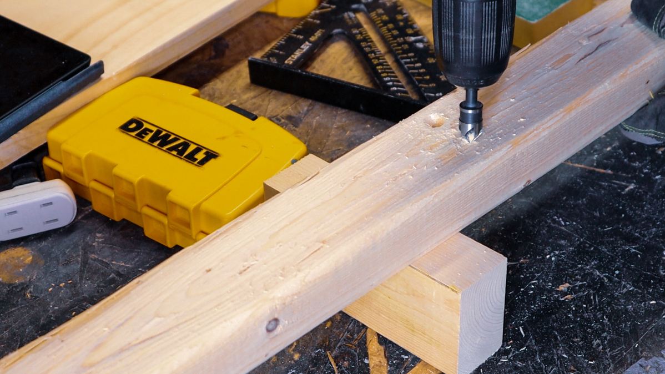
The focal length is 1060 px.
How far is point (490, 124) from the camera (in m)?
0.679
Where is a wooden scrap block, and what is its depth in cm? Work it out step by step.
Position in the image: (292, 175)
Edges: (263, 192), (322, 159)
Apparent size = sqrt((322 - 263)**2 + (192 - 159)**2) = 68 px
Actual size ~ 4.5 cm
Distance = focal length * actual size / apparent size = 1060 * 4.5 / 68 = 70.1 cm
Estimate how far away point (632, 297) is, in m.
0.704
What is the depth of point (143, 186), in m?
0.741
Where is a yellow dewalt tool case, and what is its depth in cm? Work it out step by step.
Position in the image: (167, 159)
Edges: (49, 149), (301, 157)
Apparent size = sqrt((301 - 49)**2 + (157 - 149)**2) = 252 px
Actual size ~ 18.2 cm
Distance = focal length * actual size / apparent size = 1060 * 18.2 / 252 = 76.6 cm
